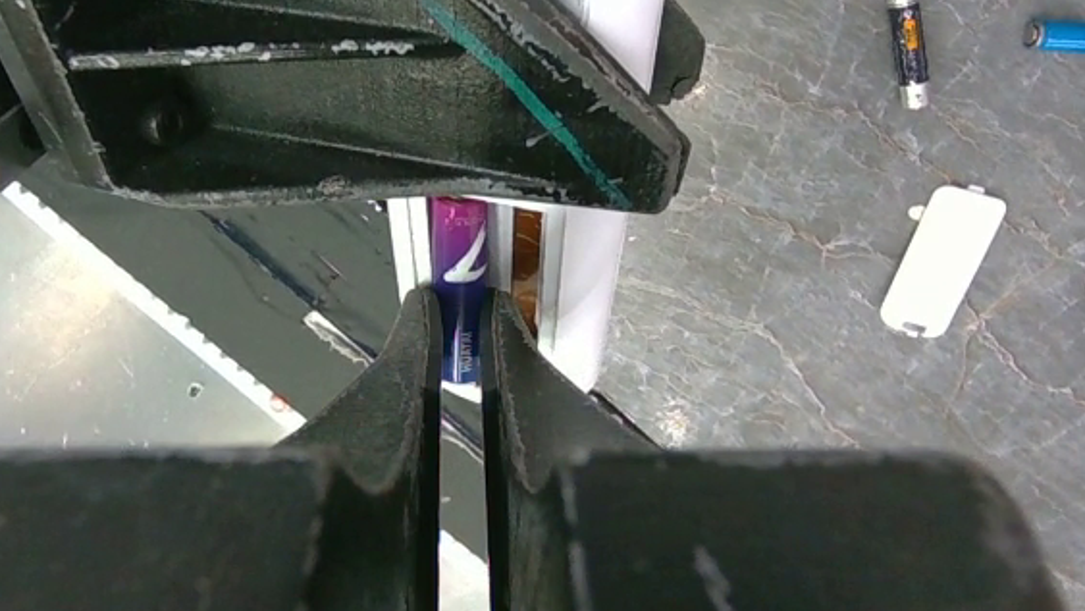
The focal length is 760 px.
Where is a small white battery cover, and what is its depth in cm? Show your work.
Position in the image: (962, 220)
Opposite edges: (904, 332), (977, 187)
Size in pixels = sqrt((977 - 904)^2 + (332 - 187)^2) = 162 px
Real size: about 6.2 cm
Distance from the camera = focal length * real size / size in pixels = 760 * 6.2 / 162 = 29.1 cm
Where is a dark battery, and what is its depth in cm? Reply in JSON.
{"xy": [902, 4], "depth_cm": 25.7}
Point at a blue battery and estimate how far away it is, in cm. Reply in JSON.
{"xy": [1047, 37], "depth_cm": 25.3}
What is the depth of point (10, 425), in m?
0.406
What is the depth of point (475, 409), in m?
0.356
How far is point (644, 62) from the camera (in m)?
0.102
